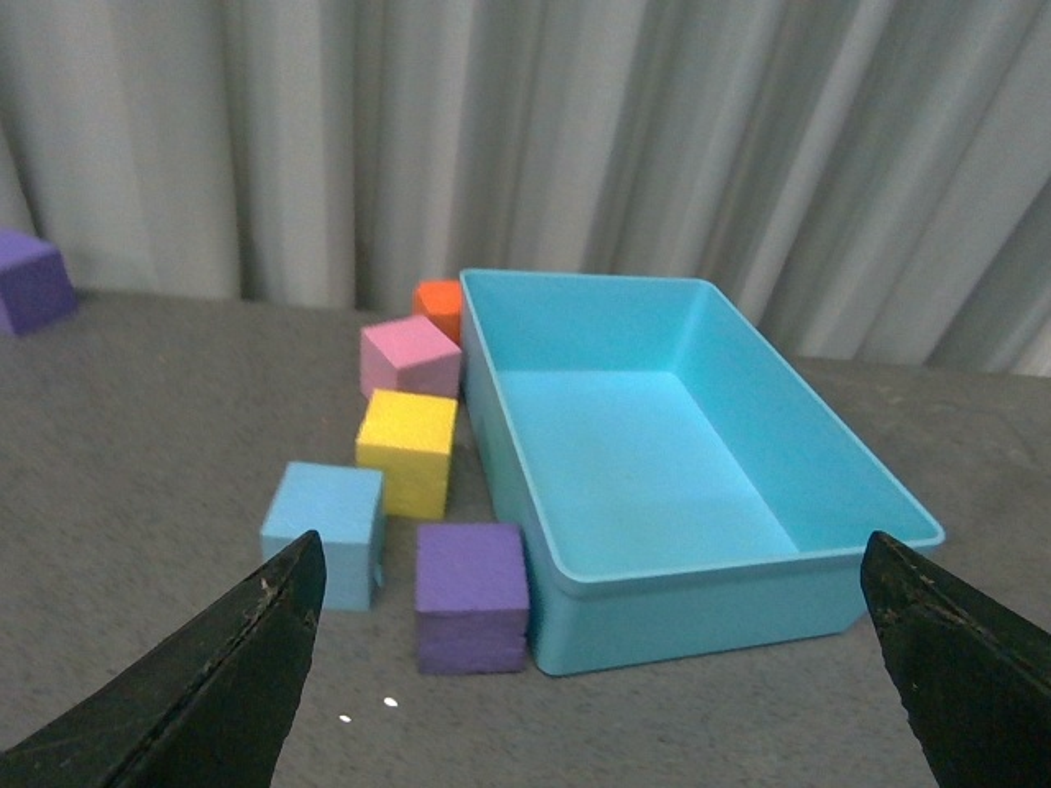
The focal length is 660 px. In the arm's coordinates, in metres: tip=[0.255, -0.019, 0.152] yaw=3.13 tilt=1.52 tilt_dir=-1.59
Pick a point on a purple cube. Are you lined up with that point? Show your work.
Purple cube: at (472, 590)
Spot straight below the gripper: below the image
Error right in the image ≈ -0.010 m
Error up in the image ≈ 0.157 m
Image right, in the arm's axes = (cos(yaw), sin(yaw)) = (cos(3.13), sin(3.13)) = (-1.000, 0.012)
Image up, in the arm's axes = (-sin(yaw), cos(yaw)) = (-0.012, -1.000)
Move = error right · image right + error up · image up = -0.010 · (-1.000, 0.012) + 0.157 · (-0.012, -1.000) = (0.008, -0.157) m
New position = tip + move = (0.255, -0.019) + (0.008, -0.157) = (0.263, -0.176) m
Distance to move = √(0.008² + (-0.157)²) = 0.157 m
Lined up (within 0.02 m)? 0.157 ≥ 0.02, so no
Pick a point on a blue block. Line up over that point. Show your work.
Blue block: at (330, 499)
Spot straight below the gripper: below the image
Error right in the image ≈ -0.095 m
Error up in the image ≈ 0.209 m
Image right, in the arm's axes = (cos(yaw), sin(yaw)) = (cos(3.13), sin(3.13)) = (-1.000, 0.012)
Image up, in the arm's axes = (-sin(yaw), cos(yaw)) = (-0.012, -1.000)
Move = error right · image right + error up · image up = -0.095 · (-1.000, 0.012) + 0.209 · (-0.012, -1.000) = (0.092, -0.210) m
New position = tip + move = (0.255, -0.019) + (0.092, -0.210) = (0.347, -0.229) m
Distance to move = √(0.092² + (-0.210)²) = 0.229 m
Lined up before moving (within 0.02 m)? 0.229 ≥ 0.02, so no
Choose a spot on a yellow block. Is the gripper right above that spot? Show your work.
Yellow block: at (406, 427)
Spot straight below the gripper: below the image
Error right in the image ≈ -0.063 m
Error up in the image ≈ 0.277 m
Image right, in the arm's axes = (cos(yaw), sin(yaw)) = (cos(3.13), sin(3.13)) = (-1.000, 0.012)
Image up, in the arm's axes = (-sin(yaw), cos(yaw)) = (-0.012, -1.000)
Move = error right · image right + error up · image up = -0.063 · (-1.000, 0.012) + 0.277 · (-0.012, -1.000) = (0.060, -0.278) m
New position = tip + move = (0.255, -0.019) + (0.060, -0.278) = (0.315, -0.297) m
Distance to move = √(0.060² + (-0.278)²) = 0.284 m
Lined up (within 0.02 m)? 0.284 ≥ 0.02, so no
